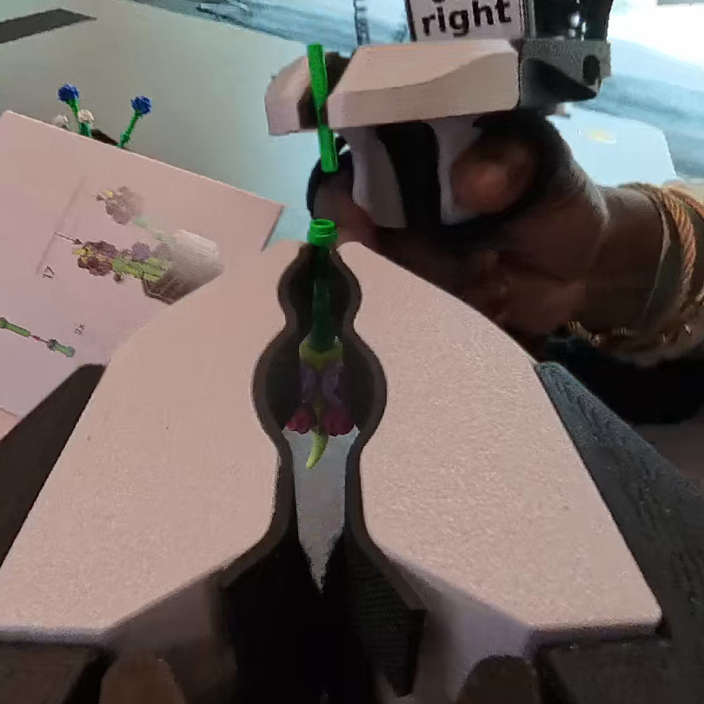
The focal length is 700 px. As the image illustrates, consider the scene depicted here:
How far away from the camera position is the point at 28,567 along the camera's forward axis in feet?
0.227

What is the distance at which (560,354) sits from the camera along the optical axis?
0.305m

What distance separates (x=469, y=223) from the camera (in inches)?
7.57

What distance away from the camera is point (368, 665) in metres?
0.196

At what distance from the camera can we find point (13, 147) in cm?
25.1

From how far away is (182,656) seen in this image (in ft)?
0.225

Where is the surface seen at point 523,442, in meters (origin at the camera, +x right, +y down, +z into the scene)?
(0.020, 0.010, 0.084)

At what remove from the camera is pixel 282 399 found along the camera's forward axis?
0.100 meters

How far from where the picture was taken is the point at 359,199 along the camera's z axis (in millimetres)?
189

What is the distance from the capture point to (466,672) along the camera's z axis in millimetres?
71
